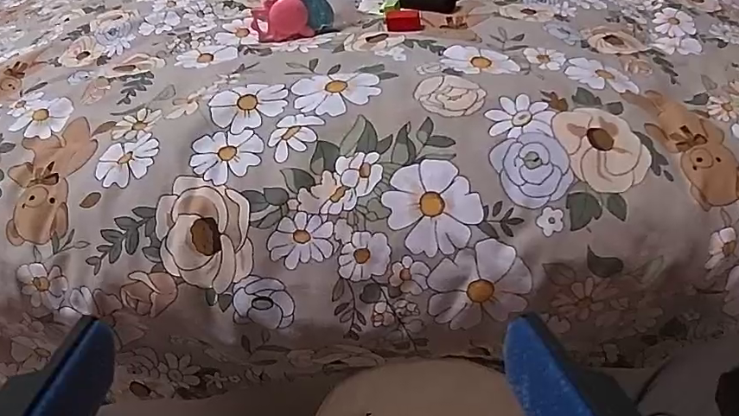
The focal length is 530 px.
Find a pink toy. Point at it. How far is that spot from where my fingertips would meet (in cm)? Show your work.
Where the fingertips would meet: pixel (307, 320), depth ≈ 13.1 cm
Pink toy: pixel (282, 18), depth ≈ 64.3 cm
Ahead = object depth − fingertip depth = 64.3 − 13.1 = 51.2 cm
Right of the fingertips ≈ -3.2 cm
Down from the fingertips ≈ -23.9 cm
Distance = √(ahead² + right² + down²) = √(51.2² + (-3.2)² + (-23.9)²) = 56.6 cm
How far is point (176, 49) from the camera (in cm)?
66.1
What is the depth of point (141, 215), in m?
0.429
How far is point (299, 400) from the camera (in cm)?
63.5
